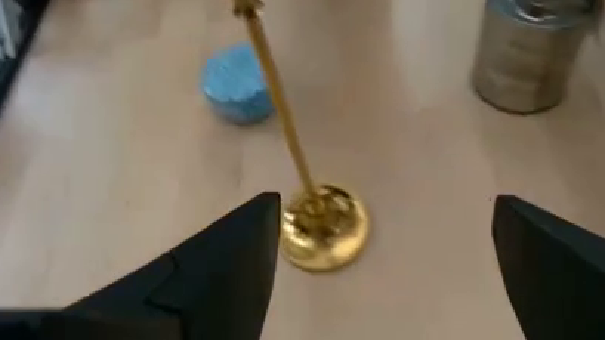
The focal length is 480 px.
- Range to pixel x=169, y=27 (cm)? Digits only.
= 49.0
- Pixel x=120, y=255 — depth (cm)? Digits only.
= 36.2
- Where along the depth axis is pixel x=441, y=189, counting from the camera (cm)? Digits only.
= 34.0
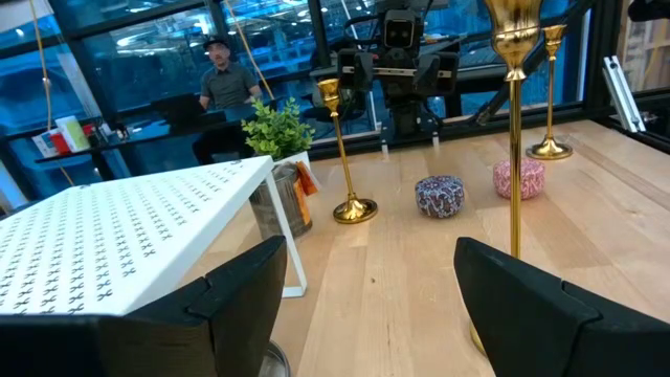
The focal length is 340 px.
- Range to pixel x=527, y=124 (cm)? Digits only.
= 70.6
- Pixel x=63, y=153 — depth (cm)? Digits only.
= 232.6
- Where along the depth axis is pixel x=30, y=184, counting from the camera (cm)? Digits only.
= 429.8
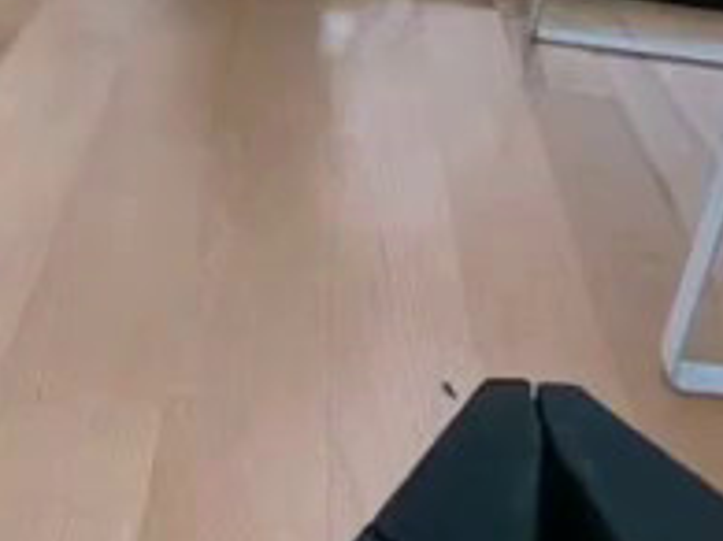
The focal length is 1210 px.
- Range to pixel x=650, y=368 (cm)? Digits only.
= 38.9
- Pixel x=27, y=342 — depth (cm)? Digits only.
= 35.7
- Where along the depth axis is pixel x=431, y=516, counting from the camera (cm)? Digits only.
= 7.7
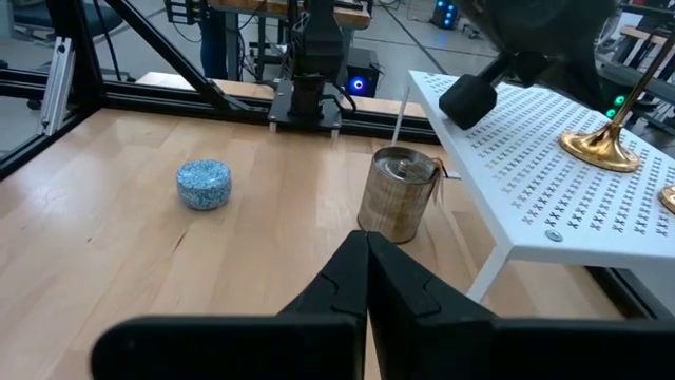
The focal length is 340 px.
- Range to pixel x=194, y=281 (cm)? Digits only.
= 32.6
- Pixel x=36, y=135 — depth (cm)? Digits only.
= 47.7
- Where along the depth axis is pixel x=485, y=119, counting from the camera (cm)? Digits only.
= 34.2
